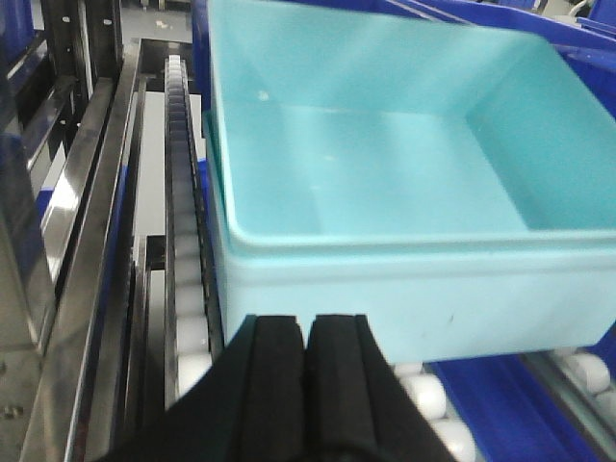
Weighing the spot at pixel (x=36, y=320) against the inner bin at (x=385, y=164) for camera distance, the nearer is the spot at pixel (x=36, y=320).
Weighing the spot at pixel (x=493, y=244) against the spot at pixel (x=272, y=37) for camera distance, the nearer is the spot at pixel (x=493, y=244).
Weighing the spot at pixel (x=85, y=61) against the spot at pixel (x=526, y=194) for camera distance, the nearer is the spot at pixel (x=526, y=194).
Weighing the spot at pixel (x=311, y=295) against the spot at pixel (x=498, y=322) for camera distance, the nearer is the spot at pixel (x=311, y=295).
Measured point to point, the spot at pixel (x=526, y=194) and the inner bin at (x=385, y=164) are 0.134 meters apart.
